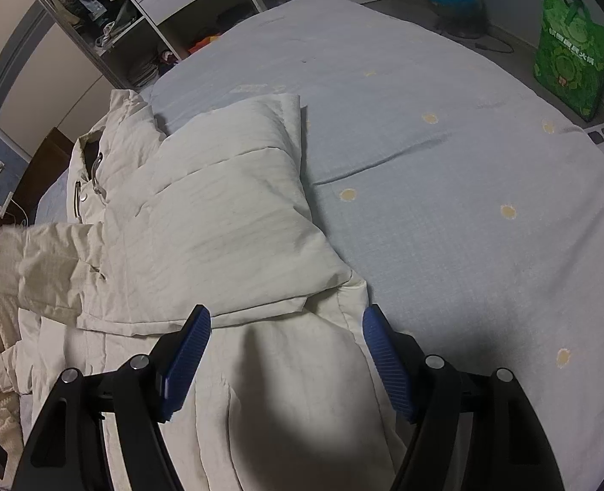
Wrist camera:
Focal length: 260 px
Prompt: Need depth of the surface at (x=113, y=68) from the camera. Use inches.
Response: The camera is 37.8 in from the surface at (x=113, y=68).

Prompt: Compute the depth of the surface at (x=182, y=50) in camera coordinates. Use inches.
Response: It's about 44.2 in away.

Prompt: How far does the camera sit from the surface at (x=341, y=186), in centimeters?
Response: The surface at (x=341, y=186) sits about 21.1 cm away.

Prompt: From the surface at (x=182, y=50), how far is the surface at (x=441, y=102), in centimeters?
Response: Just about 160.6 cm.

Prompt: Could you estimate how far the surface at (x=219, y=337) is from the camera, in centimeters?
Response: About 15.2 cm.

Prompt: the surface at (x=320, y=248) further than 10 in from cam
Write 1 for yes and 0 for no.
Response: 0

